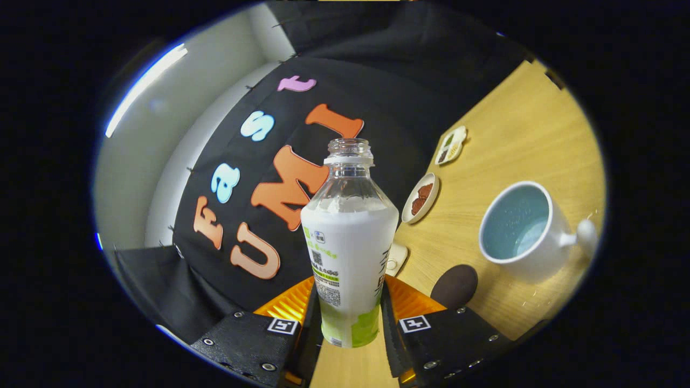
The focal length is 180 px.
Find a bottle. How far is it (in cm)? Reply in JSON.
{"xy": [351, 213], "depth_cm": 8.2}
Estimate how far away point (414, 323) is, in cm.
6.2
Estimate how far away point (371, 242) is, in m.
0.086
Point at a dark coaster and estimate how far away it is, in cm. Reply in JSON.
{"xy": [454, 290], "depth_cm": 18.7}
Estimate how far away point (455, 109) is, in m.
0.749
